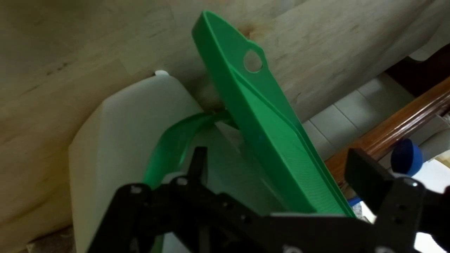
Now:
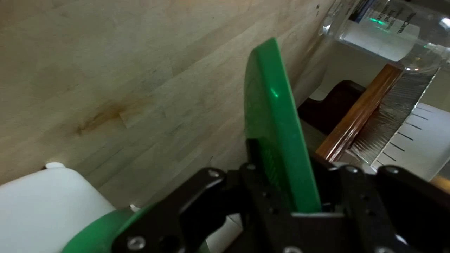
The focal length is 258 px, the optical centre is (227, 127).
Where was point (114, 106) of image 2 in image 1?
[248, 25]
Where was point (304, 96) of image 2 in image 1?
[404, 53]
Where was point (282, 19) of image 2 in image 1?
out of view
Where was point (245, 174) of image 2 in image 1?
on the gripper
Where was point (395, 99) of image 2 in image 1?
out of view
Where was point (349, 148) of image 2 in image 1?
[442, 114]
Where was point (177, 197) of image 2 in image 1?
on the gripper
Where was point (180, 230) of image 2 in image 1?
on the gripper
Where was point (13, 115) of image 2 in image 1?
[195, 18]
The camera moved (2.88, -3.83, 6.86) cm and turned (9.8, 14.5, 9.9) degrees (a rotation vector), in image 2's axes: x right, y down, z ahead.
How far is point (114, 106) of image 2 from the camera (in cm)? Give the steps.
Match in image 1: (248, 25)
Lens distortion: small
Corrected for the turn = (248, 25) rotated by (-9.8, -14.5, -9.9) degrees = (169, 75)
Shift in x = 169 - 114 = 55 px
Pixels from centre = 169 - 227 = -58 px
Depth = (focal length × move right - pixels from centre × move ahead) / shift = (258 × 2.88 - (-58) × 6.86) / 55 = (743.04 - (-397.88)) / 55 = 1140.92 / 55 = 20.7 cm
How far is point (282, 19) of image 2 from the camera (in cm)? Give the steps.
Match in image 1: out of view, so can't triangulate
Estimated depth ≈ 34.1 cm
